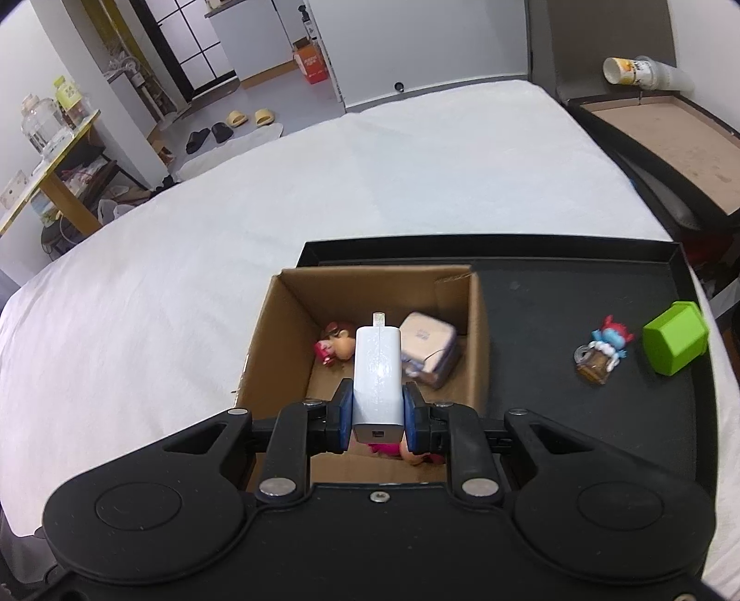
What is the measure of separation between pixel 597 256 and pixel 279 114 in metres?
1.918

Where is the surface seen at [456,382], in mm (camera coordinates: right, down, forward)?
(63, 63, 273)

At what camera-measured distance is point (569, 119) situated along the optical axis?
1.435 ft

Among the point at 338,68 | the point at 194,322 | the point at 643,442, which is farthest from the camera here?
the point at 338,68

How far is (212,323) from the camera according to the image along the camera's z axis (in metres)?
0.389

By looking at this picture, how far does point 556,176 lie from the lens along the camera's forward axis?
38.1cm

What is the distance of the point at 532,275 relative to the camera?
31.4 centimetres

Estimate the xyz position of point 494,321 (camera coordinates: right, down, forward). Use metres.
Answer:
(0.104, 0.015, 0.303)

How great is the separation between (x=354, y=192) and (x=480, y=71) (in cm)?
137.0

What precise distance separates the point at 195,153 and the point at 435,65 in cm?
144.8

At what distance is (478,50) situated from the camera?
1204 mm

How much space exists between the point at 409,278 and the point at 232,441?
7.24 inches

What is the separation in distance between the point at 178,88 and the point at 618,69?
339.2cm

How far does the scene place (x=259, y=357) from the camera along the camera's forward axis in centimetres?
23.8

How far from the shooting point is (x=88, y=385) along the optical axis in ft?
1.313

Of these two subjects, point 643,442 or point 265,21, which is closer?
point 643,442

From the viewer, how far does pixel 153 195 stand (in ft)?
4.831

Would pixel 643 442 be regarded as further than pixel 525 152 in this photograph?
No

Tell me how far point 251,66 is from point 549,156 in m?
2.613

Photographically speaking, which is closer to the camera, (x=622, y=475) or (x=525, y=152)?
(x=622, y=475)

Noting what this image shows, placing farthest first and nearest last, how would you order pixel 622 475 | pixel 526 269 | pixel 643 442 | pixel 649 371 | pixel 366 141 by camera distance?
pixel 366 141, pixel 526 269, pixel 649 371, pixel 643 442, pixel 622 475

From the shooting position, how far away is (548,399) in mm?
256

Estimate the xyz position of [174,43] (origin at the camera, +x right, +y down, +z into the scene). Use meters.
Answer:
(-1.812, -2.319, 1.970)
